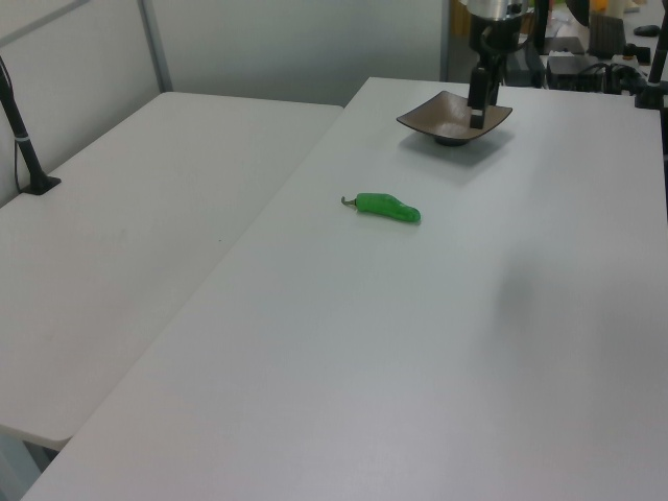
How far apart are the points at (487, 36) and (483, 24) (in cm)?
1.8
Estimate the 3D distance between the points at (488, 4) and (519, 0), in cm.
4.2
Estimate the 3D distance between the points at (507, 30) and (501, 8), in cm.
3.9
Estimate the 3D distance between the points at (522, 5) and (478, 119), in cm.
17.5
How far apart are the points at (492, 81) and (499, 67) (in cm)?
2.4
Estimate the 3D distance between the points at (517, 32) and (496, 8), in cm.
5.9
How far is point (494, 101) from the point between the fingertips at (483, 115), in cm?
4.5
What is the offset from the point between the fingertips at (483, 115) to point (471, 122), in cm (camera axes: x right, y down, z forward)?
-2.9, 2.0, -3.7
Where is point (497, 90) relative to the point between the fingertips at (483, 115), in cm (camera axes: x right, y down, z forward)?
2.5, -4.4, 1.1
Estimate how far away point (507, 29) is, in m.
0.93
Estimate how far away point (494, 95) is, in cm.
107.1
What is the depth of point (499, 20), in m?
0.93
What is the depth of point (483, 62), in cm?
96.2
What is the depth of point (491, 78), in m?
0.98
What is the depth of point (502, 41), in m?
0.94
